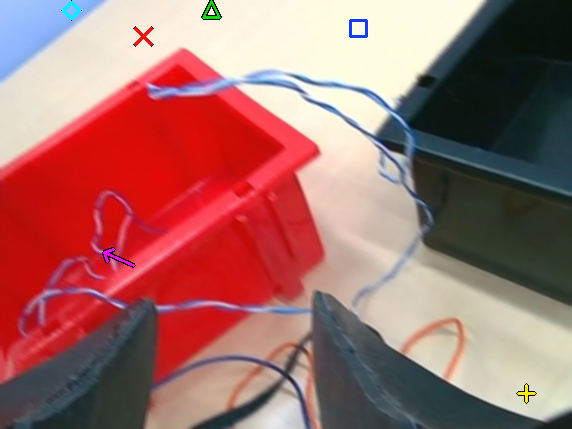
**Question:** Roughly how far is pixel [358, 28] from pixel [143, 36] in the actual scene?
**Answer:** 7.6 inches

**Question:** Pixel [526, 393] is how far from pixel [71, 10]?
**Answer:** 21.9 inches

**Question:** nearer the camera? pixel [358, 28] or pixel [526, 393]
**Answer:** pixel [526, 393]

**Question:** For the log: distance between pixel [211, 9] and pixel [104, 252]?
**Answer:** 10.1 inches

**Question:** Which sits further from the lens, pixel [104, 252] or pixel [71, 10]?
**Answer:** pixel [71, 10]

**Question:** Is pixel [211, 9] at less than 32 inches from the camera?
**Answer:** yes

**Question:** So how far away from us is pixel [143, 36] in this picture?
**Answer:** 19.3 inches

